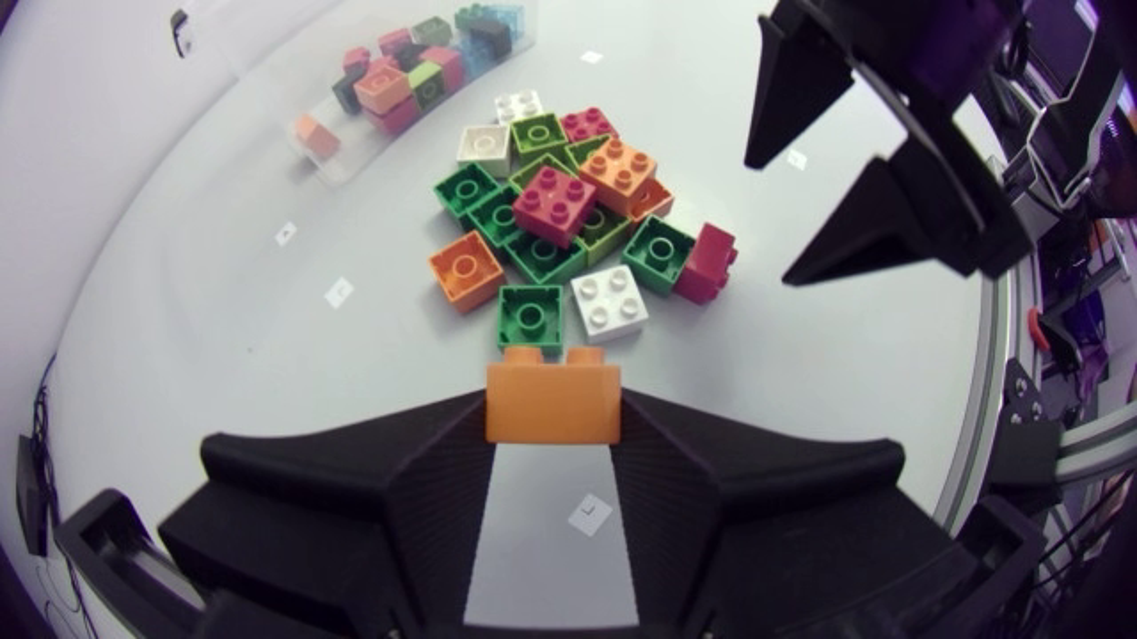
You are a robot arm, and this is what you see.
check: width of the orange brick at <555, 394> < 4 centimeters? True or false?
true
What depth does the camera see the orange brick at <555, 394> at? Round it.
It's roughly 9 centimeters from the lens.
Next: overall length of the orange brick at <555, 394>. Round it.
About 3 centimeters, I think.
